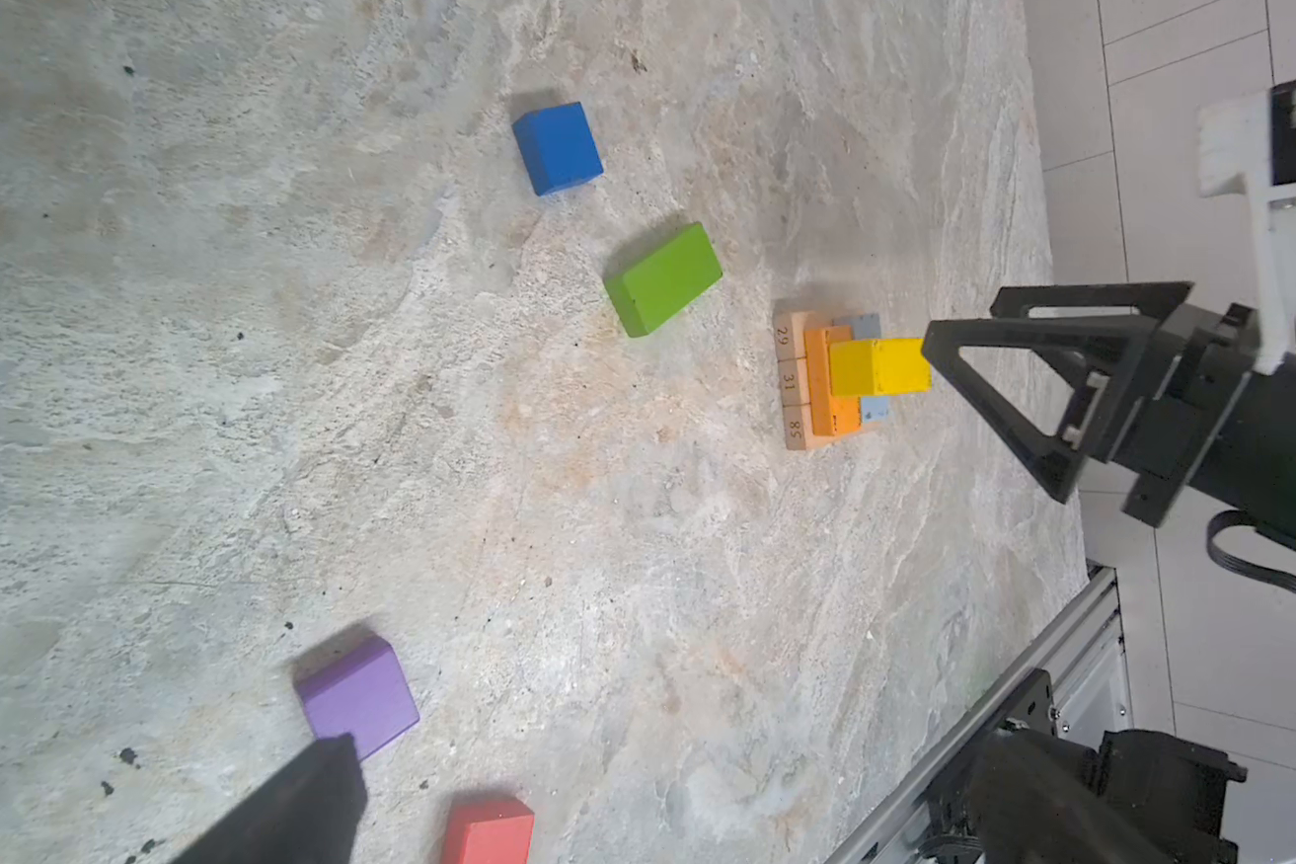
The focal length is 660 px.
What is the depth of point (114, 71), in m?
0.201
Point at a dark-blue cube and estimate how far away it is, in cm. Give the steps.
Location: (555, 132)
Endpoints: (523, 159), (591, 136)
Apparent size = √((591 - 523)² + (159 - 136)²) = 72 px
Real size ≈ 3.1 cm
Depth = focal length · real size / apparent size = 660 · 3.1 / 72 = 28.4 cm
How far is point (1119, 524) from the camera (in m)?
0.736
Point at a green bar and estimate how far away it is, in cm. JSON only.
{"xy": [679, 272], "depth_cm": 32.6}
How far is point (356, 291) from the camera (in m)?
0.242
